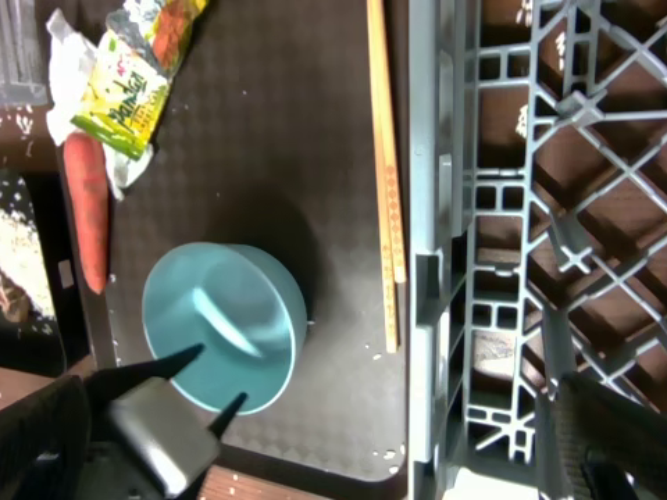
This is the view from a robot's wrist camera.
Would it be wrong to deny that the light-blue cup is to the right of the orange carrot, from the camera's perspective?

yes

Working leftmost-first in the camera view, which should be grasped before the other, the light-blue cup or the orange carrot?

the orange carrot

